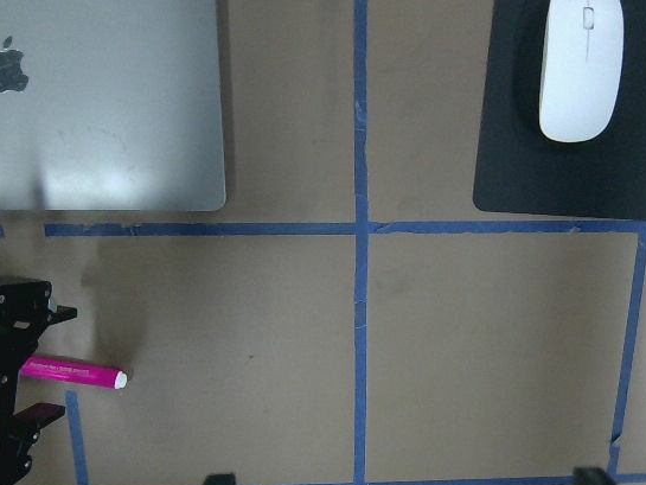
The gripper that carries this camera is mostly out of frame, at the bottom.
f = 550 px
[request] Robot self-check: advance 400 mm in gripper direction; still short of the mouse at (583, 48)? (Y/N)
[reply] N.
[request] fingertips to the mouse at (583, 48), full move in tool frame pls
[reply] Right by 5.9 in; up by 7.9 in; forward by 10.4 in.
